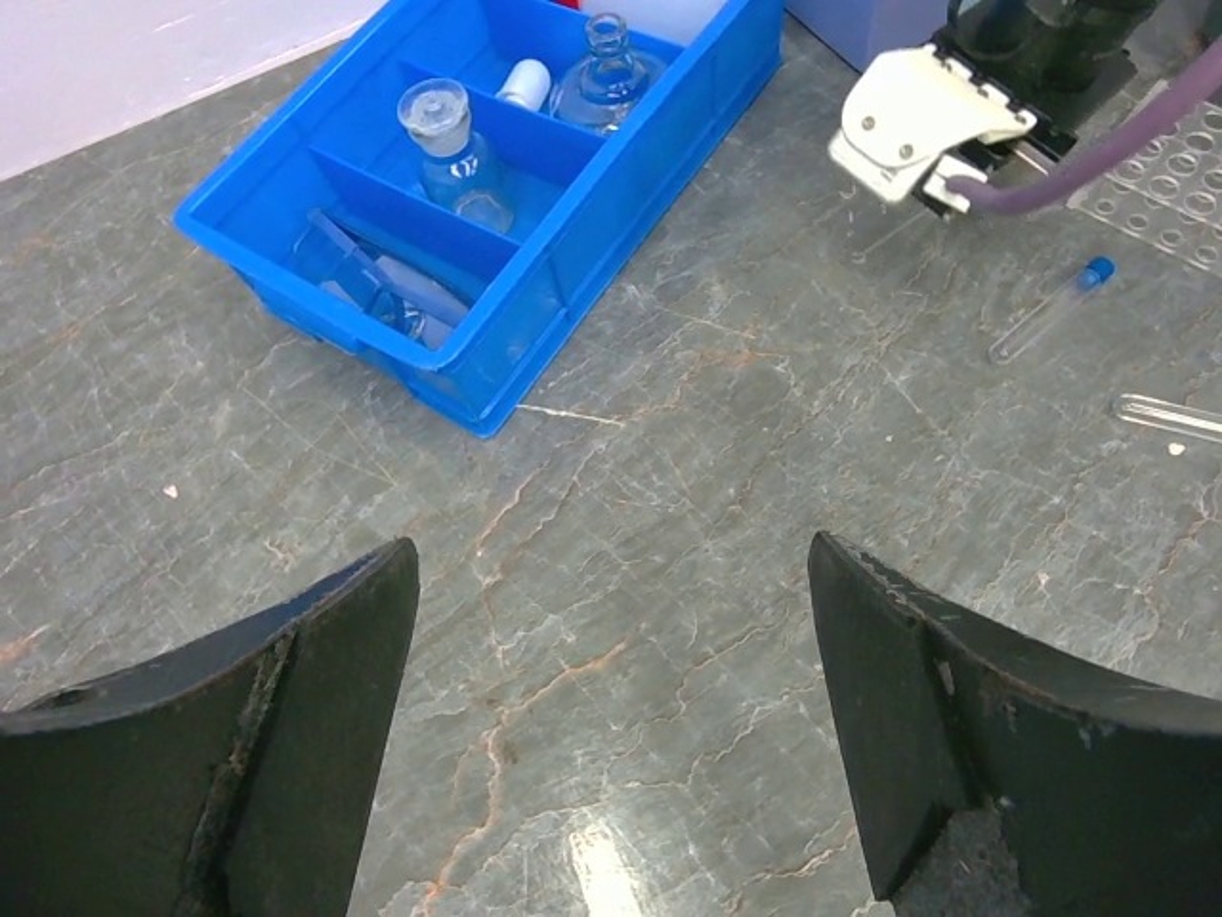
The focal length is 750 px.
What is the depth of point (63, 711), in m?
0.069
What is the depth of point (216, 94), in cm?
57.2
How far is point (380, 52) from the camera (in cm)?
45.1
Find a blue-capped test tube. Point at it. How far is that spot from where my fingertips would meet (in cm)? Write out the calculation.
Where the fingertips would meet: pixel (613, 554), depth ≈ 14.9 cm
Blue-capped test tube: pixel (1100, 268), depth ≈ 39.8 cm
Ahead = object depth - fingertip depth = 39.8 - 14.9 = 24.9 cm
Right of the fingertips ≈ 25.9 cm
Down from the fingertips ≈ -12.2 cm
Total distance = sqrt(ahead^2 + right^2 + down^2) = sqrt(24.9^2 + 25.9^2 + (-12.2)^2) = 37.9 cm
